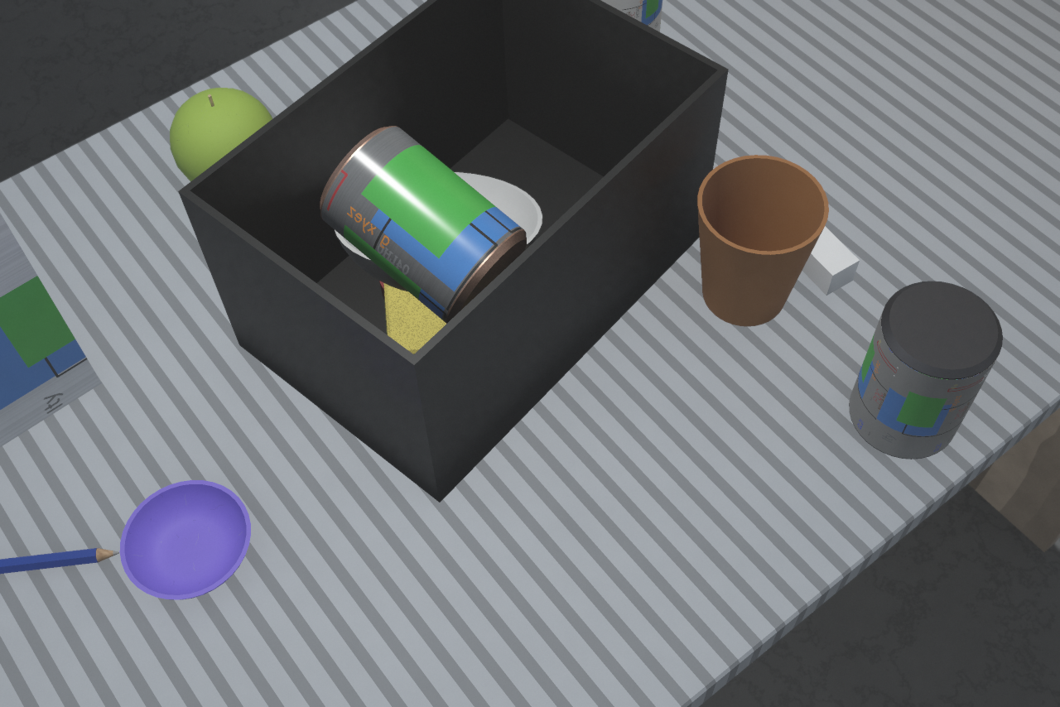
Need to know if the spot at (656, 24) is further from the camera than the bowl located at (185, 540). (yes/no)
Yes.

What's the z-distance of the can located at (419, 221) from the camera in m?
About 0.704 m from the camera.

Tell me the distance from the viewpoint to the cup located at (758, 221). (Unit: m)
Looks like 0.882 m.

